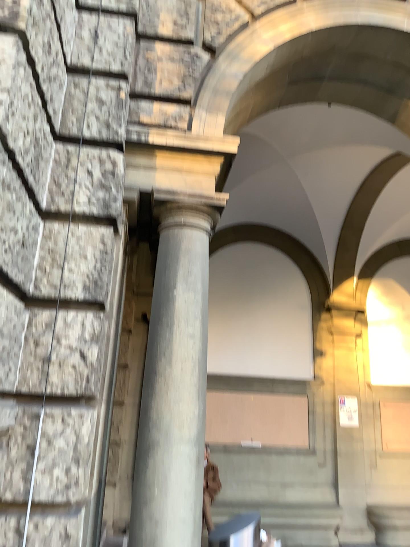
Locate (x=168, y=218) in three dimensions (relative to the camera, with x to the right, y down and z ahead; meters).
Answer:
(-0.23, -0.33, 3.00)

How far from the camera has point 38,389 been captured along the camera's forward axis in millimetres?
2322

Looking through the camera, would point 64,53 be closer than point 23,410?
No

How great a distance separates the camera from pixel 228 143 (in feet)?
10.2

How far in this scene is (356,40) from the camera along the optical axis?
380 cm

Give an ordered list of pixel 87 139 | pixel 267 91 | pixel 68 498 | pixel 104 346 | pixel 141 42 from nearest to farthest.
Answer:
pixel 68 498
pixel 104 346
pixel 87 139
pixel 141 42
pixel 267 91

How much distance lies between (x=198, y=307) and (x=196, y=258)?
1.07 feet

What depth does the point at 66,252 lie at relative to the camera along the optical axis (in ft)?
8.40

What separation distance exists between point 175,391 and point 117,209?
3.73 feet

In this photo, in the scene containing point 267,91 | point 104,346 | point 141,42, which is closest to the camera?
point 104,346

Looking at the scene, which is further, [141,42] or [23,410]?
[141,42]

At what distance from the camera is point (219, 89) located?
3.31 meters

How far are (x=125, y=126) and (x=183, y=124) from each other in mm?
434

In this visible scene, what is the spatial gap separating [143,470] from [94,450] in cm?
37

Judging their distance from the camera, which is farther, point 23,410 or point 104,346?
point 104,346

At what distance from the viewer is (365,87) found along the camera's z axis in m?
4.43

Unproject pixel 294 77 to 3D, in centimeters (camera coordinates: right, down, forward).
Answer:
(86, -181, 431)

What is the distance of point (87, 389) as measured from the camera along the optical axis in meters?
2.40

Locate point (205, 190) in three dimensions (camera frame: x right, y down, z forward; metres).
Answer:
(0.01, -0.53, 3.09)

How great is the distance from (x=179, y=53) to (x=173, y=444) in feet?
8.69

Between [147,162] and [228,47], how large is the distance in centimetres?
116

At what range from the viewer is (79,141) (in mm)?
2754

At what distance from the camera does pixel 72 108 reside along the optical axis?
9.34 feet
